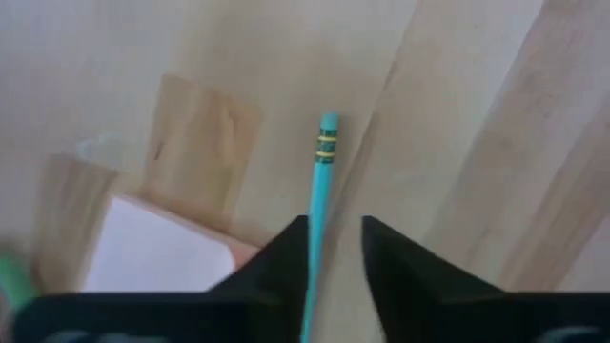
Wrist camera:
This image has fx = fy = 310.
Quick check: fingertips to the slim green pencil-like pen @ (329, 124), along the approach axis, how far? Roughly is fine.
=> 4 centimeters.
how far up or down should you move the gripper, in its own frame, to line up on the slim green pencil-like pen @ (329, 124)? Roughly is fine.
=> 3 centimeters up.
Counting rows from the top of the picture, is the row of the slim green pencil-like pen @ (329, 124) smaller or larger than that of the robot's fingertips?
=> Smaller.
